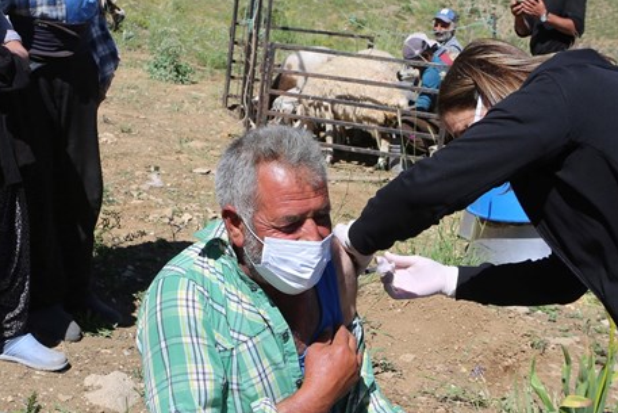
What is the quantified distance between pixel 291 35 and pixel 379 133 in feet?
27.8

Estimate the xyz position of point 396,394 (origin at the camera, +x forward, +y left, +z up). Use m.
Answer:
(3.65, -0.33, -0.70)

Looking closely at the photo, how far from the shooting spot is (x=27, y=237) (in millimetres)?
3342

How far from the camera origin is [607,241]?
1966 mm

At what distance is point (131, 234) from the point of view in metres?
4.84

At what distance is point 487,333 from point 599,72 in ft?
7.89

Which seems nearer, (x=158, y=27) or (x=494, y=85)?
(x=494, y=85)

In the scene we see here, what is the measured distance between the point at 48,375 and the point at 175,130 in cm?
404

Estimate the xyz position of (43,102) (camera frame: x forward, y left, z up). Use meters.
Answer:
(3.37, 0.99, 0.39)

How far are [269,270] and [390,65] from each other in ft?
24.0

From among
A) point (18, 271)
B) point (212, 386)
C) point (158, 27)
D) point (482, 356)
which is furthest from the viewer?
point (158, 27)

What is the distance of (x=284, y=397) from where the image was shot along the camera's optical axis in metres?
1.97

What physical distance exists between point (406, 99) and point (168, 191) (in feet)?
9.35

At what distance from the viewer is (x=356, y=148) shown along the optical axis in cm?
728

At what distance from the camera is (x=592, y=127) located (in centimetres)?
188

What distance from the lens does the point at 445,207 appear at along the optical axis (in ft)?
6.41

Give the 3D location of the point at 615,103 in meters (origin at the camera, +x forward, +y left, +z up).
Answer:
(1.89, -0.60, 0.21)

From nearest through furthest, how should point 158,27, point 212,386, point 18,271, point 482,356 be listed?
point 212,386 → point 18,271 → point 482,356 → point 158,27

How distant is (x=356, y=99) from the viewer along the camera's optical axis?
7713 millimetres

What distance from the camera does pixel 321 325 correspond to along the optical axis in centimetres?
209

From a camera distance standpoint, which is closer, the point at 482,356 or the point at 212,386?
the point at 212,386

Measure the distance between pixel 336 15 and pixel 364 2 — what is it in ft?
8.73

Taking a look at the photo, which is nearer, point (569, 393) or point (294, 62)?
point (569, 393)
